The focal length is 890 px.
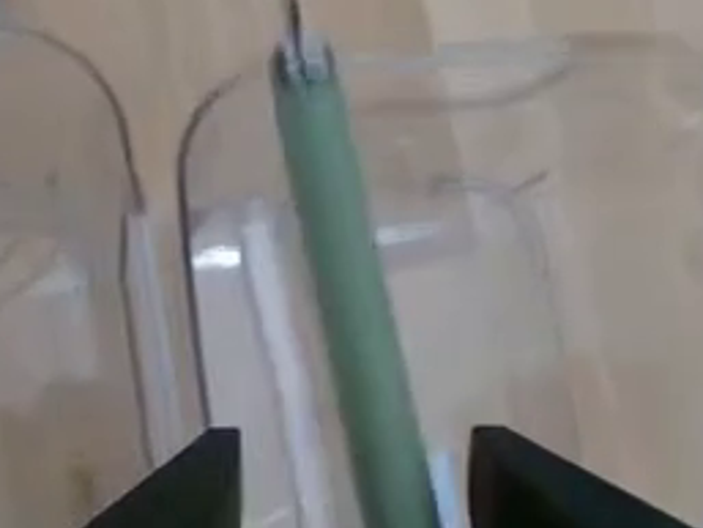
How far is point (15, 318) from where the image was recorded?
0.977 feet

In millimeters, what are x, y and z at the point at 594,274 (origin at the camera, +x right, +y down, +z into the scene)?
(96, 5, 366)

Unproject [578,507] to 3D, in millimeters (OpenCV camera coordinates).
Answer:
(21, 22, 82)

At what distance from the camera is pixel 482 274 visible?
0.353 m

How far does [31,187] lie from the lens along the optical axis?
307 mm

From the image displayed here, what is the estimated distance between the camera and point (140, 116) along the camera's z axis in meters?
0.322

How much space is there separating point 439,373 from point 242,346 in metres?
0.077

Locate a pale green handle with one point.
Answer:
(351, 332)

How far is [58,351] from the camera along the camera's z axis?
11.83 inches

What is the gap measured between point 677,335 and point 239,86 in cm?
20.3

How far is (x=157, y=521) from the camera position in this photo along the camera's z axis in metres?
0.075

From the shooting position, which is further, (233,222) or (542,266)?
(542,266)

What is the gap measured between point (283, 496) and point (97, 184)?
0.428ft

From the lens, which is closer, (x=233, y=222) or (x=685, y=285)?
(x=233, y=222)

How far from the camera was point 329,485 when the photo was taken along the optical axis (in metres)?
0.321

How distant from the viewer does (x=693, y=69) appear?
397 mm

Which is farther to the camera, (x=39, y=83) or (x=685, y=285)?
(x=685, y=285)

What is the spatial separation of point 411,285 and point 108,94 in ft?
0.439
